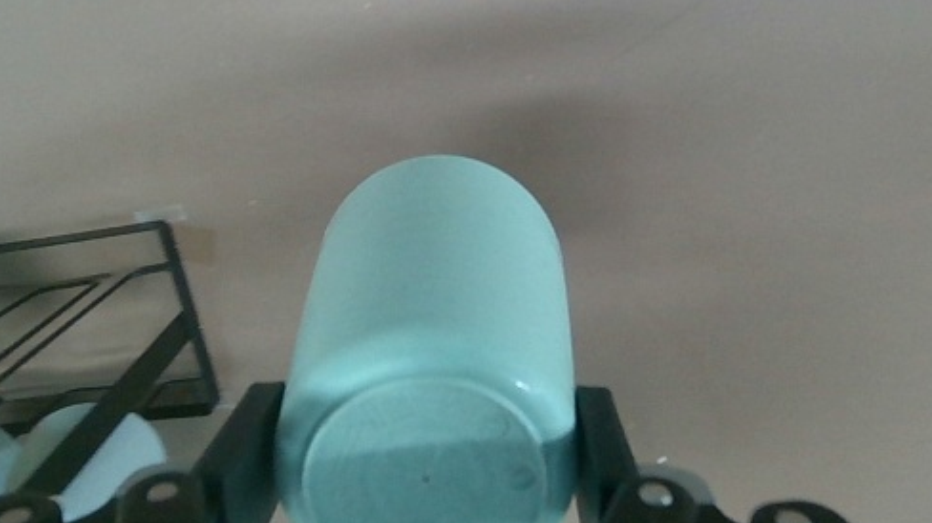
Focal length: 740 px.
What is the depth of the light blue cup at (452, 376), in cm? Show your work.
True size ≈ 5.3 cm
Opposite edges: (289, 376), (571, 376)
Size in the image = 571 - 289 = 282 px
Distance from the camera = focal length × true size / size in the image = 740 × 5.3 / 282 = 13.9 cm
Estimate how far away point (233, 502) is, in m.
0.121
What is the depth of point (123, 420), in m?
0.369
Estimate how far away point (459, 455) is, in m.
0.129
